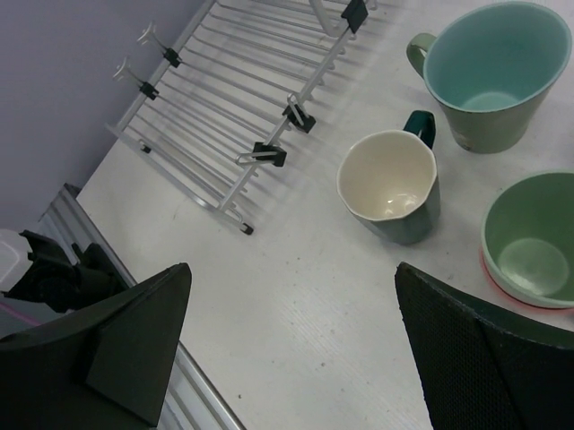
Depth estimate for the spot at [381, 245], please. Round it.
15 inches.
How far is the spot at [381, 245] located from the spot at [520, 343]? Round it.
13 inches.
From this vantage point, how far off is the spot at [199, 243]? Round it.
20 inches.
Is the spot at [435, 19] farther from the camera than the spot at [520, 343]? Reply YES or NO.
YES.
